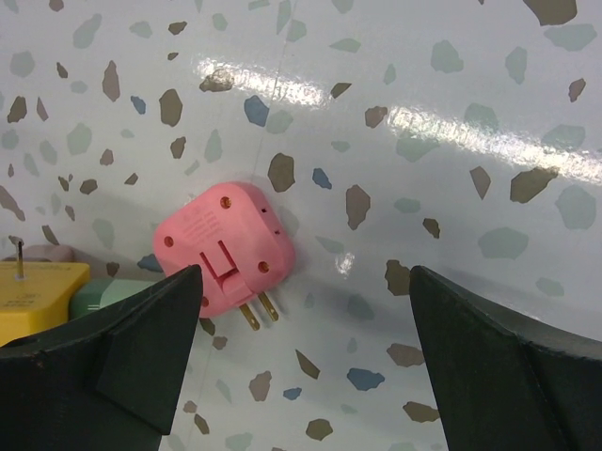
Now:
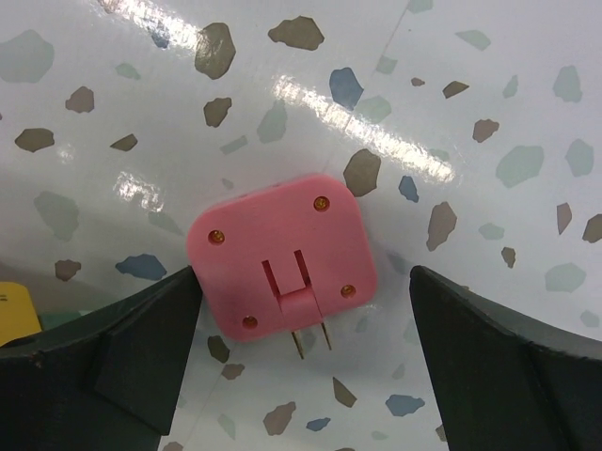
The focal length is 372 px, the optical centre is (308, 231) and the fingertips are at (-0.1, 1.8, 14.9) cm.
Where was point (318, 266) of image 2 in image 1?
[236, 251]
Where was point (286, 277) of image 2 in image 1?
[218, 263]
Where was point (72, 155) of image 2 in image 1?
[106, 192]
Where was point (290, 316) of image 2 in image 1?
[230, 294]
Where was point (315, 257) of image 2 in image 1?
[232, 244]
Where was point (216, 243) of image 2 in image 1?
[169, 245]
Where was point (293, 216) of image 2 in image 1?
[210, 215]
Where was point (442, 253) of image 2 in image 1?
[364, 230]
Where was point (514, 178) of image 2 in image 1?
[415, 152]
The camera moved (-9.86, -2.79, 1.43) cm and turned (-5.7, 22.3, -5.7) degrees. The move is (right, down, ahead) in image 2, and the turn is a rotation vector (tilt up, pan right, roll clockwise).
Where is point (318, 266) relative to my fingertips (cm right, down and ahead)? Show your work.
Match in image 1: (236, 251)
Lens distortion: small
Without the rotation = (236, 251) rotated by (5.7, -22.3, 5.7) degrees = (64, 197)
Shift in x = 64 - 318 = -254 px
Pixels from centre = 64 - 308 = -244 px
Depth = (focal length × move right - pixels from centre × move ahead) / shift = (372 × (-9.86) - (-244) × 1.43) / (-254) = (-3667.92 - (-348.92)) / (-254) = -3319 / (-254) = 13.1 cm
Right of the camera = (x - centre x) × depth / focal length = (318 - 308) × 13.1 / 372 = 0.4 cm
Down from the camera = (y - centre y) × depth / focal length = (266 - 231) × 13.1 / 372 = 1.2 cm
Offset = (right, down, depth) - fingertips = (0.4, 1.2, 13.1) - (-0.1, 1.8, 14.9) = (0.5, -0.6, -1.8) cm
Between the fingers? maybe
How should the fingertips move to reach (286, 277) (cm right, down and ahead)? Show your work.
Match in image 1: (218, 263)
Lens distortion: small
Without the rotation = (218, 263) rotated by (5.7, -22.3, 5.7) degrees = (38, 209)
Shift in x = 38 - 286 = -248 px
Pixels from centre = 38 - 308 = -270 px
Depth = (focal length × move right - pixels from centre × move ahead) / shift = (372 × (-9.86) - (-270) × 1.43) / (-248) = (-3667.92 - (-386.1)) / (-248) = -3281.82 / (-248) = 13.2 cm
Right of the camera = (x - centre x) × depth / focal length = (286 - 308) × 13.2 / 372 = -0.8 cm
Down from the camera = (y - centre y) × depth / focal length = (277 - 231) × 13.2 / 372 = 1.6 cm
Offset = (right, down, depth) - fingertips = (-0.8, 1.6, 13.2) - (-0.1, 1.8, 14.9) = (-0.7, -0.2, -1.7) cm
Between the fingers? maybe
